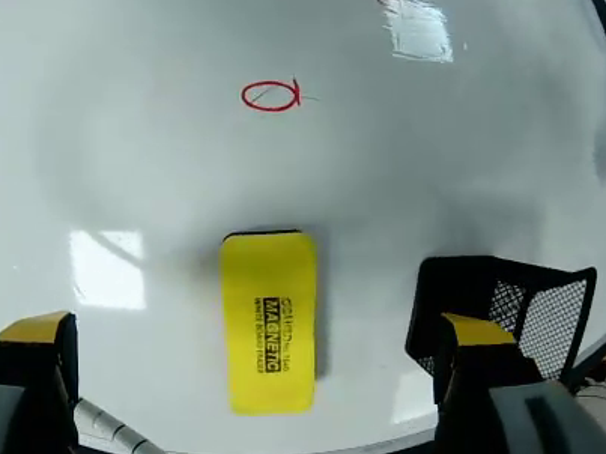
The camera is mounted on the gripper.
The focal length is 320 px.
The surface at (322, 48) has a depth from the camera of 18.1 centimetres.
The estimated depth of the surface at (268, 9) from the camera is 17.2 centimetres.
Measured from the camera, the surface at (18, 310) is 15.8 centimetres away.
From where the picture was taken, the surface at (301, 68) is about 18.0 centimetres away.
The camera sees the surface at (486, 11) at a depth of 20.3 centimetres.
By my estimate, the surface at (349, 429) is 20.7 centimetres from the camera.
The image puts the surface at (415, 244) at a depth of 20.2 centimetres.
